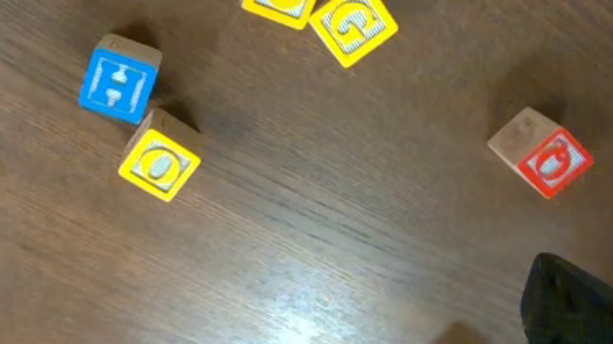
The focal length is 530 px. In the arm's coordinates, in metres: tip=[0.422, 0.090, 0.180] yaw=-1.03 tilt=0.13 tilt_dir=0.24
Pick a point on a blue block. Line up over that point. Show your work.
Blue block: at (120, 76)
Spot straight below the gripper: (213, 55)
Gap right in the picture ≈ -0.043 m
Gap up in the picture ≈ -0.003 m
Picture right, in the arm's axes = (cos(yaw), sin(yaw)) = (cos(-1.03), sin(-1.03)) = (0.515, -0.857)
Picture up, in the arm's axes = (-sin(yaw), cos(yaw)) = (0.857, 0.515)
Move = gap right * picture right + gap up * picture up = -0.043 * (0.515, -0.857) + (-0.003) * (0.857, 0.515) = (-0.025, 0.035) m
New position = tip + move = (0.422, 0.090) + (-0.025, 0.035) = (0.397, 0.125) m
Distance to move = sqrt((-0.025)^2 + 0.035^2) = 0.043 m
Lined up before the move (within 0.02 m)? 0.043 >= 0.02, so no
